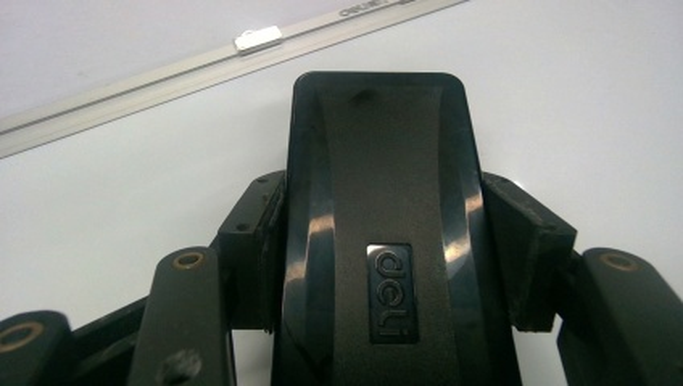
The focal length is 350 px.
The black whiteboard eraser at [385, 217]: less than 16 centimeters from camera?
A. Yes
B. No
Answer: A.
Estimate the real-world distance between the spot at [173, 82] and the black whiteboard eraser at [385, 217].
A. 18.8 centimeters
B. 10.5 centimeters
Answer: B.
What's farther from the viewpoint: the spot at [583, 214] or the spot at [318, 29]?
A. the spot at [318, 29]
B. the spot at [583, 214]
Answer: A.
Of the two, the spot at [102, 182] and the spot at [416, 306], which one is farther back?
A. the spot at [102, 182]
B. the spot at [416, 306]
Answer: A.
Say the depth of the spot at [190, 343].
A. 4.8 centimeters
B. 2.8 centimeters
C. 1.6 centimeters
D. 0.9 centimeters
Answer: A.
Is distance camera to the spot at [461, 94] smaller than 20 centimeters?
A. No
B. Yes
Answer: B.
